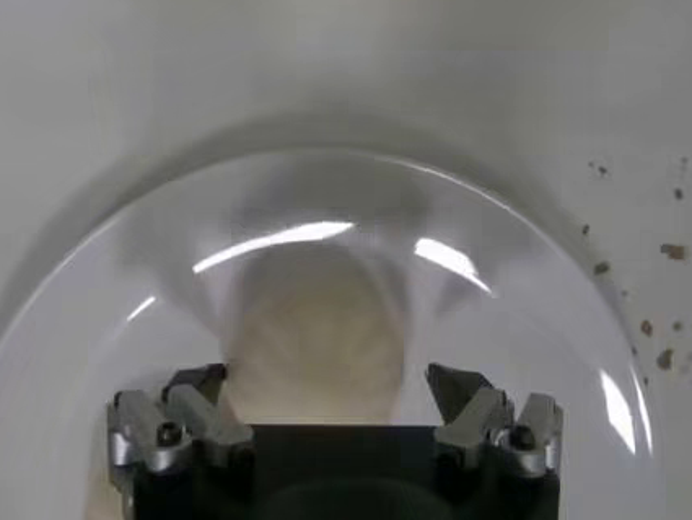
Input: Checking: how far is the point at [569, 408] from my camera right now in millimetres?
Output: 271mm
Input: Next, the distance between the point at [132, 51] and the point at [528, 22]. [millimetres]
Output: 190mm
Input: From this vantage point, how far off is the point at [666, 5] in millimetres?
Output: 279mm
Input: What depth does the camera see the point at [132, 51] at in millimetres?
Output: 233mm
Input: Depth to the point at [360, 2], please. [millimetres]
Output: 250mm
